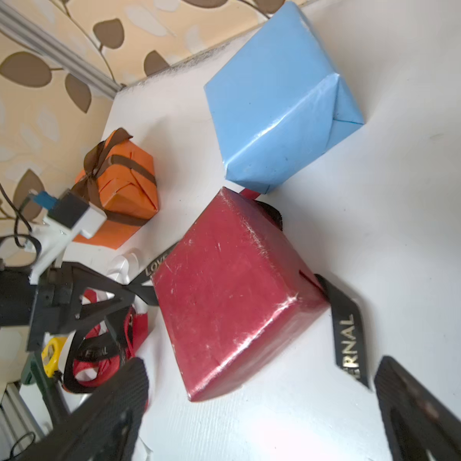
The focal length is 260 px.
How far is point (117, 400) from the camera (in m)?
0.077
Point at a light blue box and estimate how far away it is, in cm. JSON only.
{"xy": [281, 100], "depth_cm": 24.2}
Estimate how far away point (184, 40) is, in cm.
48.7
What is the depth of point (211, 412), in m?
0.286
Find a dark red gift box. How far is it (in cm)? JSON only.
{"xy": [240, 295], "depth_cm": 21.3}
